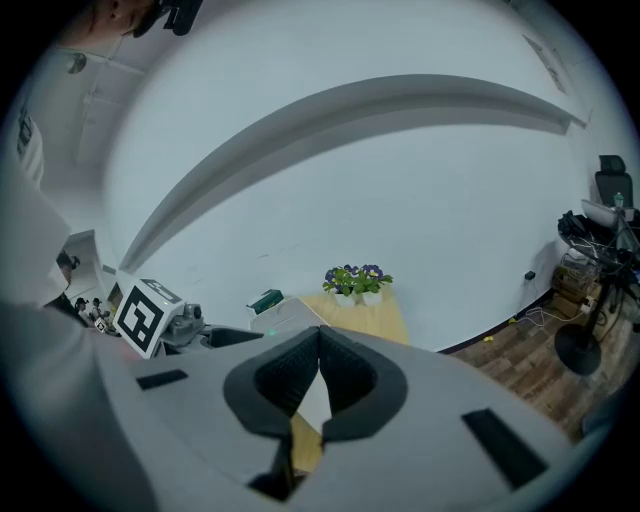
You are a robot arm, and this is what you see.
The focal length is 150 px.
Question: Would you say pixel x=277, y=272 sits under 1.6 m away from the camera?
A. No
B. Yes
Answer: B

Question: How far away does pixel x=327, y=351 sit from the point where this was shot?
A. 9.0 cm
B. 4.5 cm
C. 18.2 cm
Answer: A

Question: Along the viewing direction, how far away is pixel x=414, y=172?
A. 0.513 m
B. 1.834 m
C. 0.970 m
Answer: A

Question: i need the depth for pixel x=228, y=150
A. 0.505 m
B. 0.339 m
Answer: A

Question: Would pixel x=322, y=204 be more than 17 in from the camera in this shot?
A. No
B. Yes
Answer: B

